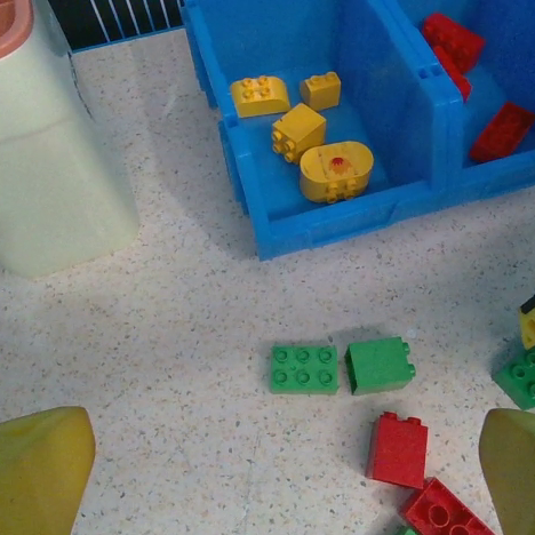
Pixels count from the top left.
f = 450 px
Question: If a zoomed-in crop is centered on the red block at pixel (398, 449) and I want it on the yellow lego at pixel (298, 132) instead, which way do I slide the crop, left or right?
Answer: left

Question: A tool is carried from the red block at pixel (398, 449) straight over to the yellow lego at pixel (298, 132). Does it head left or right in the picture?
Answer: left

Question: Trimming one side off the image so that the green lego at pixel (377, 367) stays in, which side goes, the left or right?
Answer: left

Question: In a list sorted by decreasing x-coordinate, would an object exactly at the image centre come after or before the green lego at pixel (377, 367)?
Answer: after

